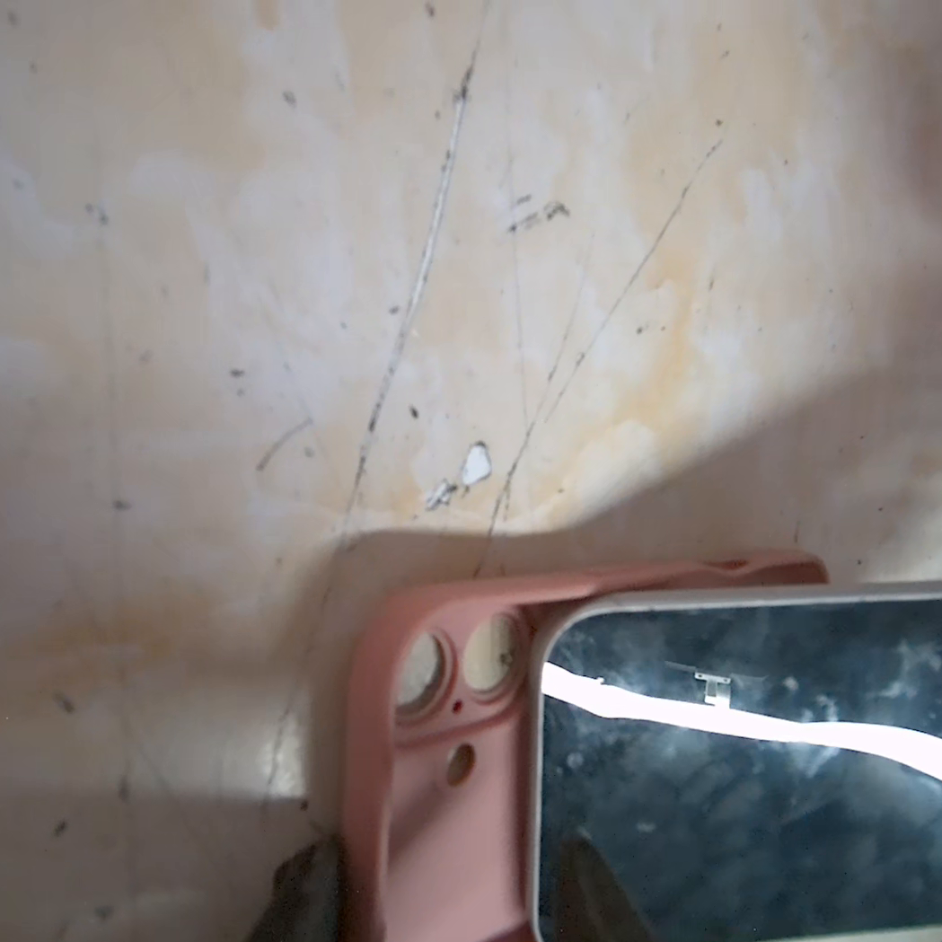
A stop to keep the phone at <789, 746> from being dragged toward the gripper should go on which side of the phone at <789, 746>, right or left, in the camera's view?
Left.

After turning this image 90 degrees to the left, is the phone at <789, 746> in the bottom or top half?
Top.

